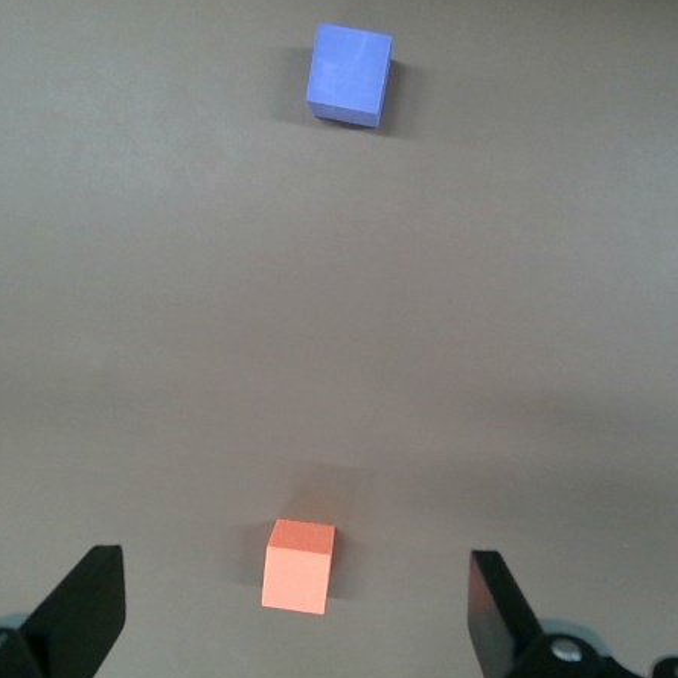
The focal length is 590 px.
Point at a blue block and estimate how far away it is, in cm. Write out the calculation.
Location: (352, 58)
Edge pixels: (311, 68), (386, 82)
Apparent size = sqrt((386 - 311)**2 + (82 - 68)**2) = 76 px
Real size ~ 6.1 cm
Depth = focal length * real size / apparent size = 590 * 6.1 / 76 = 47.4 cm
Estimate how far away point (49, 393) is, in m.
0.592
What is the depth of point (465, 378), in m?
0.565
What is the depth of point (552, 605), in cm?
60.2
